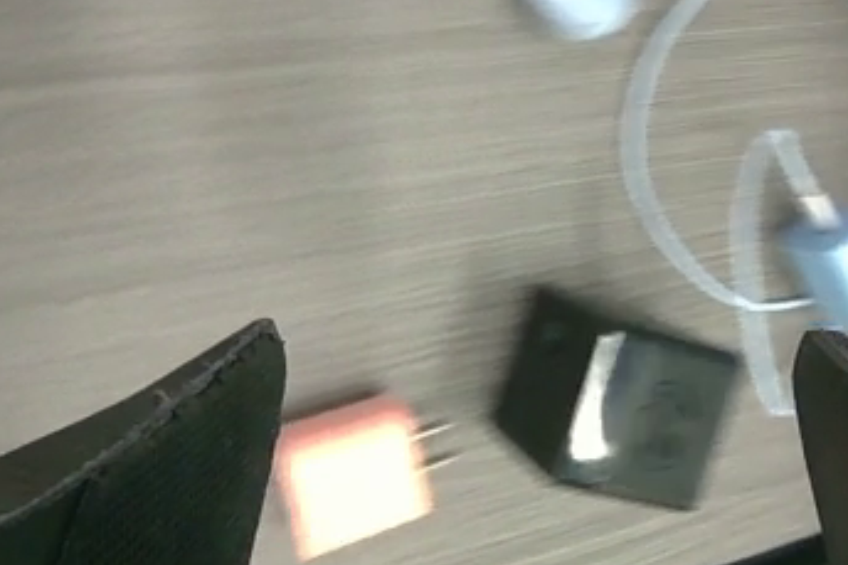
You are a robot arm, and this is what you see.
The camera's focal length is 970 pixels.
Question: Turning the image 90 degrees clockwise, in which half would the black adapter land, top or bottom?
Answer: bottom

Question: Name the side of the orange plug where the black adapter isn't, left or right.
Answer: left

